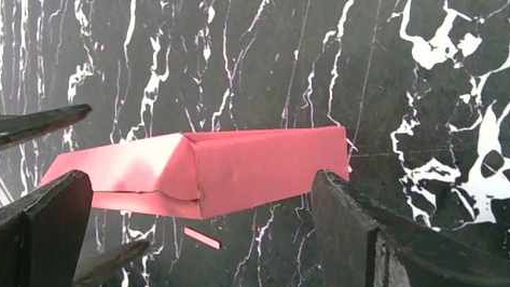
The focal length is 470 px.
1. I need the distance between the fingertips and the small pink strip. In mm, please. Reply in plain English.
Straight-line range from the fingertips to the small pink strip: 143 millimeters.
